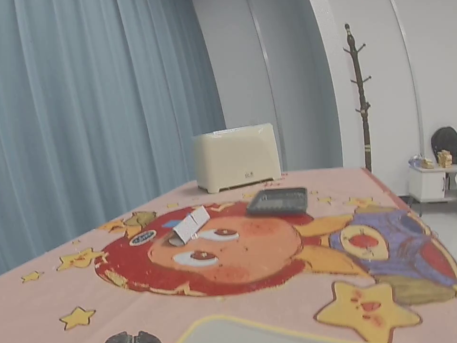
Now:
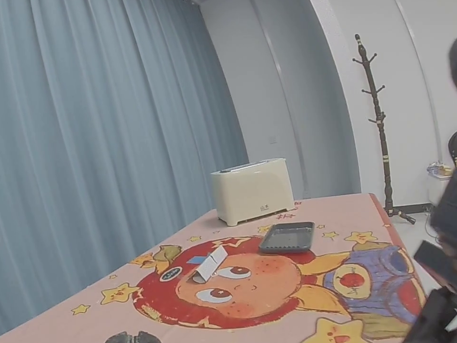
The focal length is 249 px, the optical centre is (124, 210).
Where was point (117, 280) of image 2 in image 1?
[80, 245]
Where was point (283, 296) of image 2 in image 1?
[284, 258]
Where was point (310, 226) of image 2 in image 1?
[302, 192]
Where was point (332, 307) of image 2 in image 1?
[348, 270]
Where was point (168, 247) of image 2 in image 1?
[141, 214]
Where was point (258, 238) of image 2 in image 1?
[244, 203]
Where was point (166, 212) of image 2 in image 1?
[141, 184]
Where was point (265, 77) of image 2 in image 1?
[250, 61]
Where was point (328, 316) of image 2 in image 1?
[346, 279]
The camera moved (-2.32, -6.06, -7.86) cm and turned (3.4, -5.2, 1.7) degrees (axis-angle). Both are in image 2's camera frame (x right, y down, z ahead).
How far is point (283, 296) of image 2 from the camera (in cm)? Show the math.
Match in image 1: (284, 258)
Lens distortion: too large to triangulate
Depth ≈ 31.0 cm
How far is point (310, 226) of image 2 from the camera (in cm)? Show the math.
Match in image 1: (302, 192)
Lens distortion: too large to triangulate
Depth ≈ 47.7 cm
